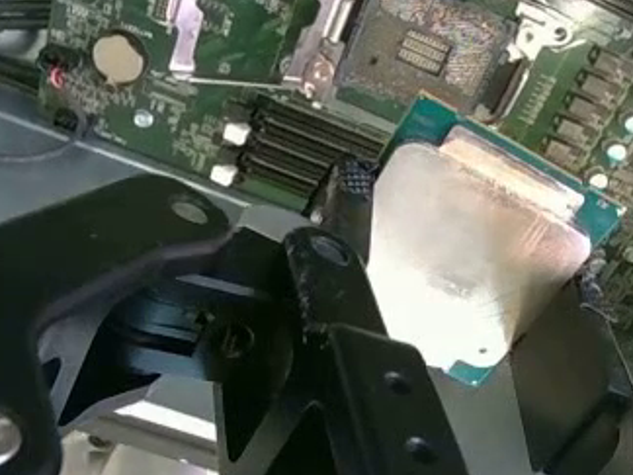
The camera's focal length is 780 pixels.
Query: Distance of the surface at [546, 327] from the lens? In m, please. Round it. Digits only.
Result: 0.15
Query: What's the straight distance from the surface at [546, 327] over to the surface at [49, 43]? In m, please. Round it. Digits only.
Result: 0.26
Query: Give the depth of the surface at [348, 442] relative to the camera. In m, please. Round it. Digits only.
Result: 0.08
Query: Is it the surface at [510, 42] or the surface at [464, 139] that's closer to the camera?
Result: surface at [464, 139]
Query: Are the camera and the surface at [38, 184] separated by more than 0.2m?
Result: Yes.
